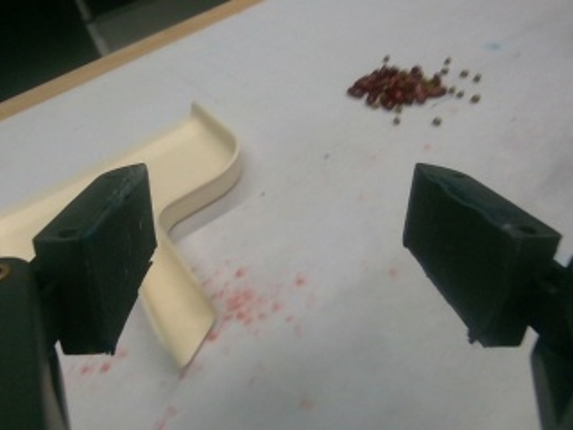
<question>From where this photo was taken, how far away is pixel (x=174, y=269)? Tell me briefly.</question>
<answer>In this image, the depth of pixel (x=174, y=269) is roughly 21.0 centimetres.</answer>
<question>From where this photo was taken, how far away is pixel (x=101, y=214)? Tell me briefly.</question>
<answer>In this image, the depth of pixel (x=101, y=214) is roughly 7.6 centimetres.</answer>
<question>From where this photo was taken, how far away is pixel (x=487, y=111)? Tell me briefly.</question>
<answer>In this image, the depth of pixel (x=487, y=111) is roughly 26.9 centimetres.</answer>
<question>From where this photo was taken, how far away is pixel (x=240, y=255)? Tell me briefly.</question>
<answer>In this image, the depth of pixel (x=240, y=255) is roughly 21.1 centimetres.</answer>
<question>From where this photo was taken, how far away is pixel (x=282, y=334)? Tell me briefly.</question>
<answer>In this image, the depth of pixel (x=282, y=334) is roughly 17.8 centimetres.</answer>
<question>From where this photo was taken, how far away is pixel (x=418, y=275)? Tell me briefly.</question>
<answer>In this image, the depth of pixel (x=418, y=275) is roughly 19.1 centimetres.</answer>
<question>What is the depth value of pixel (x=169, y=70)? Tell me briefly.</question>
<answer>Pixel (x=169, y=70) appears at a camera distance of 37.7 centimetres.</answer>
<question>Length of the straight line joining pixel (x=240, y=255) and pixel (x=169, y=70)? Tell me briefly.</question>
<answer>Measured in 3D, the distance from pixel (x=240, y=255) to pixel (x=169, y=70) is 25.2 centimetres.</answer>
